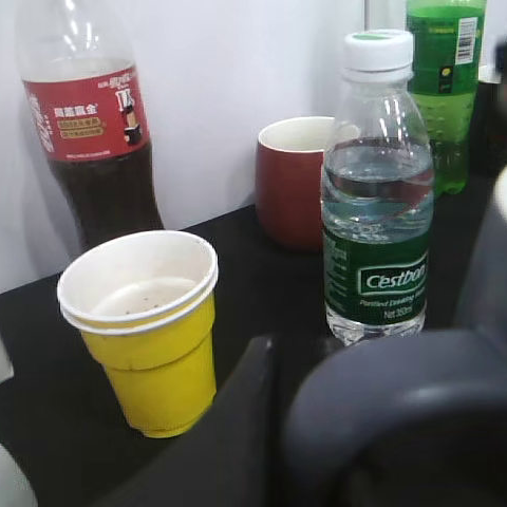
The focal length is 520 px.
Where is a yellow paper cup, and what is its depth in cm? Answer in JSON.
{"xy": [148, 329], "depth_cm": 21.1}
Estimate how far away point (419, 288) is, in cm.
27.7
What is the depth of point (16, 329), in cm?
33.4
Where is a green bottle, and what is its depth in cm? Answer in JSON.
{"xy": [452, 86], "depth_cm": 40.9}
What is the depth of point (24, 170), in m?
0.356
